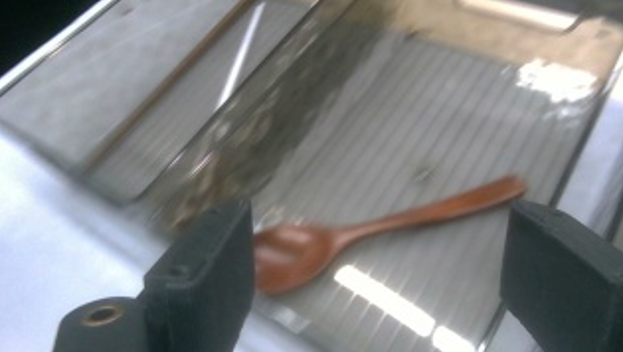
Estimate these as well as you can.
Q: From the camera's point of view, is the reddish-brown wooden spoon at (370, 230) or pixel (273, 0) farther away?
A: pixel (273, 0)
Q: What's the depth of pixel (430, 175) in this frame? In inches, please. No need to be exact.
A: 11
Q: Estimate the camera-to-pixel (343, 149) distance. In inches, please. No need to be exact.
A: 12
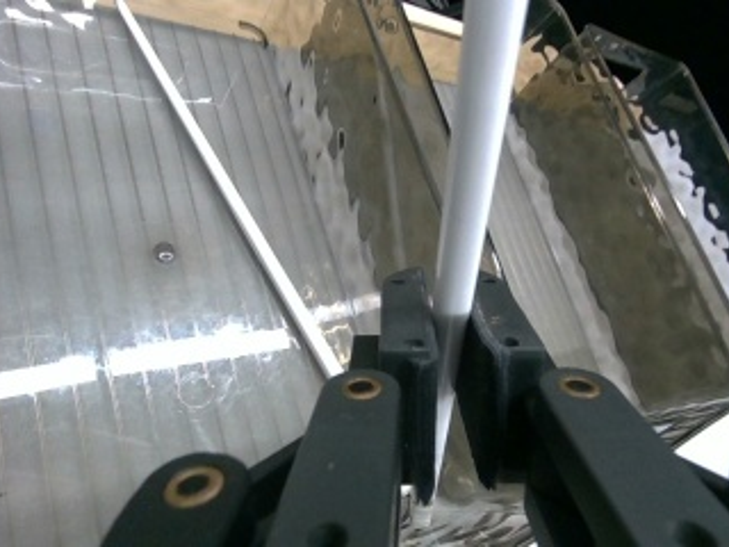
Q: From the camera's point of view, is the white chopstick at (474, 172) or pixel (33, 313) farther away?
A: pixel (33, 313)
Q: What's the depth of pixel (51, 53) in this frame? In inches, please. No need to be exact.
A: 8
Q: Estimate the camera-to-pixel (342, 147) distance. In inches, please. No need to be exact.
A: 9
